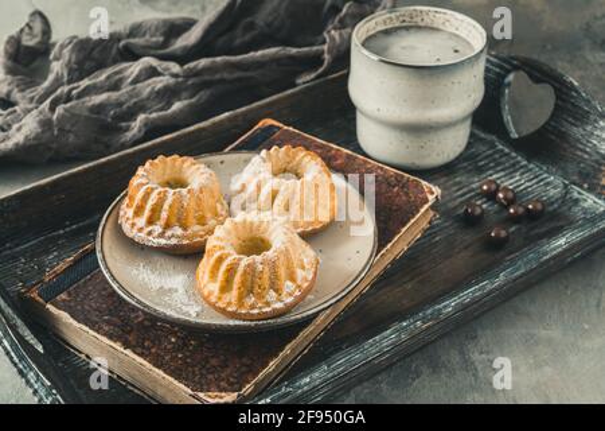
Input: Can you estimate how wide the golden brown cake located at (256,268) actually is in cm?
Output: ~7.0 centimeters
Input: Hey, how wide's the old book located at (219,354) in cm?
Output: ~13.8 centimeters
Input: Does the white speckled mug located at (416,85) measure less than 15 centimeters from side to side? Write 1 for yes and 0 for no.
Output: 1
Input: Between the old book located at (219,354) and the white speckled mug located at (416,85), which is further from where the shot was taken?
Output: the white speckled mug
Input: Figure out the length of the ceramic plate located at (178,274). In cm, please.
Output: ~16.1 centimeters
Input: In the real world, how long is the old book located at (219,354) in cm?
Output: ~22.0 centimeters
